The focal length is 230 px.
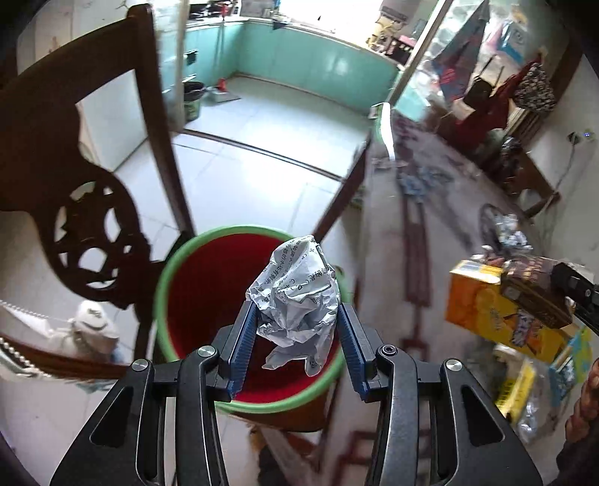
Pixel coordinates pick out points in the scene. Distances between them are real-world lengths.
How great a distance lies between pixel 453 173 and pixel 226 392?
618mm

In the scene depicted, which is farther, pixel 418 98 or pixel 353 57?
pixel 353 57

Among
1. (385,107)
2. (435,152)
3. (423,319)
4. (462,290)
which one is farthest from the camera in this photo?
(385,107)

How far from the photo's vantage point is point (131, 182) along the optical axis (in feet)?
3.47

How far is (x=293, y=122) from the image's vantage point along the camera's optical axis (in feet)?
5.65

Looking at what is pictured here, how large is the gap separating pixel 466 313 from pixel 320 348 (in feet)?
0.51

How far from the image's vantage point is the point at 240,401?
0.21 metres

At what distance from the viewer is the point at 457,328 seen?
0.747 ft

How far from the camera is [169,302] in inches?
9.72

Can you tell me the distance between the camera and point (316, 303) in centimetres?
10.7

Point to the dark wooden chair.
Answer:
[75, 157]

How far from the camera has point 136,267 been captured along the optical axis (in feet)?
1.02

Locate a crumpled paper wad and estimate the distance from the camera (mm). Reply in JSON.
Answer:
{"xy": [296, 295], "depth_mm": 106}

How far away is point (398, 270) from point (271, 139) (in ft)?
4.99

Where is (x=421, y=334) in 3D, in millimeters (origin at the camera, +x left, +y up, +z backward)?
(-138, -97, -211)

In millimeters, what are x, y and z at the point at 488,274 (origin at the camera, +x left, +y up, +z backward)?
(-171, -26, -149)

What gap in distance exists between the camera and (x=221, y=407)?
197mm

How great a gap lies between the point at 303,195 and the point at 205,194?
0.55 meters

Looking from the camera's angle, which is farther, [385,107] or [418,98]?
[418,98]
